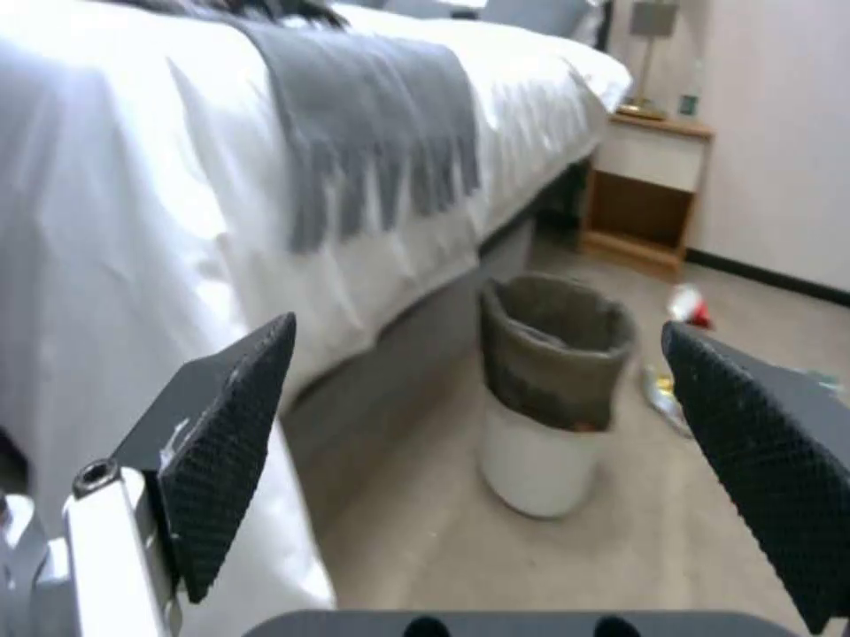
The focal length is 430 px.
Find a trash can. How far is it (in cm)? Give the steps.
Pixel: (544, 436)
Opposite edges: (488, 395), (612, 395)
Size in the image = 612 - 488 = 124 px
True size: about 18.6 cm
Distance from the camera = focal length * true size / size in the image = 430 * 18.6 / 124 = 64.5 cm
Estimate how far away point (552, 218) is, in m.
2.04
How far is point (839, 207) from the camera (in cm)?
156.2
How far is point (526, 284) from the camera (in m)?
0.81
